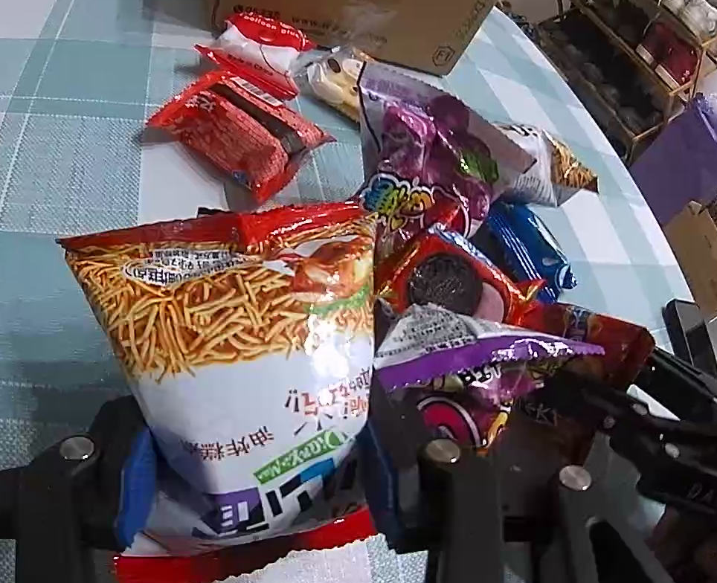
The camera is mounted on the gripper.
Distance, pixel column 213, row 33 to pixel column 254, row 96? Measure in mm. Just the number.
114
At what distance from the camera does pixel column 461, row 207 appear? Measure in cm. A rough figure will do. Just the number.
21
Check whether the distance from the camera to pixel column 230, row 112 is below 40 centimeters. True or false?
True.
